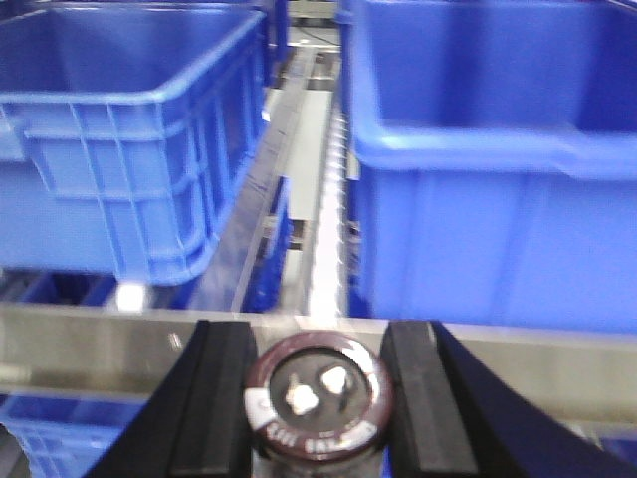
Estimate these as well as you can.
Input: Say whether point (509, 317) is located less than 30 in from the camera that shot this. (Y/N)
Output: Y.
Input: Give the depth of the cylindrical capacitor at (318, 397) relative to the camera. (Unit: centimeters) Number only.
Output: 8.7
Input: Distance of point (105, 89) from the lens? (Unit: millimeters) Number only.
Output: 759
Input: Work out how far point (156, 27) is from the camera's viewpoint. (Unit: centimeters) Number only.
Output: 71.6
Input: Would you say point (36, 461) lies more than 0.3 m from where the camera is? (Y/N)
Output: Y.
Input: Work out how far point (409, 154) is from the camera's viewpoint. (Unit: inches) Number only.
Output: 11.2
